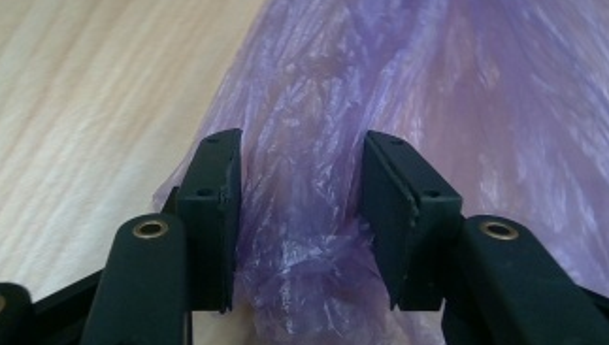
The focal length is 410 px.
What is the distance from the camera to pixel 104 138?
0.114m

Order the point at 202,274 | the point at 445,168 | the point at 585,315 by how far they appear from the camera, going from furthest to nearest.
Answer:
the point at 445,168
the point at 202,274
the point at 585,315

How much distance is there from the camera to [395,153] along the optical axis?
3.56 inches

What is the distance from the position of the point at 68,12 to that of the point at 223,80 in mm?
62

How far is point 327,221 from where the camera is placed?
97 mm

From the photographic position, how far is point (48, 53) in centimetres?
12.3

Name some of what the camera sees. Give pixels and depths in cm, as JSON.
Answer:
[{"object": "desk", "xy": [12, 76], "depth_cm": 11.8}, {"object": "purple plastic bag", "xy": [474, 76], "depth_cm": 12.6}]

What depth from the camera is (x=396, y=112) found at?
0.372 ft

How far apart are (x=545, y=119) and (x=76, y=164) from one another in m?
0.132

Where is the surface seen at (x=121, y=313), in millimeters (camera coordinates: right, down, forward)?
(-24, 19, 53)

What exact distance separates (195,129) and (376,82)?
5.3 cm

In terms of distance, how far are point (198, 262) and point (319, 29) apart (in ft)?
0.266

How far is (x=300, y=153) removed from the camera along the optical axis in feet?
0.333

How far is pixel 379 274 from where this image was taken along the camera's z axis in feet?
0.307

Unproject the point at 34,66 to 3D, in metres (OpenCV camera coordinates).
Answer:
(-0.085, -0.033, 0.120)

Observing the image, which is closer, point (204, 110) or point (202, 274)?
point (202, 274)

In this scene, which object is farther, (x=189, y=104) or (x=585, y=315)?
(x=189, y=104)

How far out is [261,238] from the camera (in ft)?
0.308
